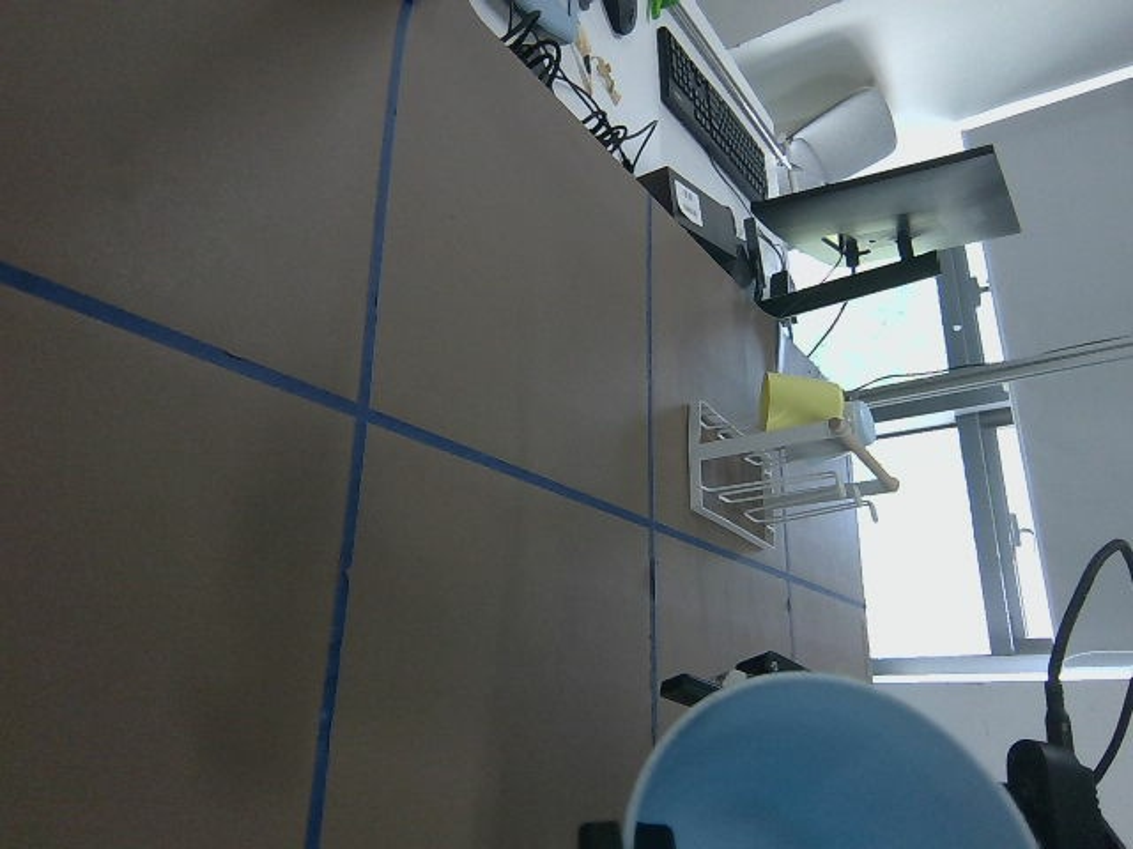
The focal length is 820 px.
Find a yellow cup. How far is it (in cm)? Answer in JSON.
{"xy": [792, 402], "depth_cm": 91.1}
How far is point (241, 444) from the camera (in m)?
0.454
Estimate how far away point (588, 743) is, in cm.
68.4
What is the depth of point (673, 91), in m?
1.339
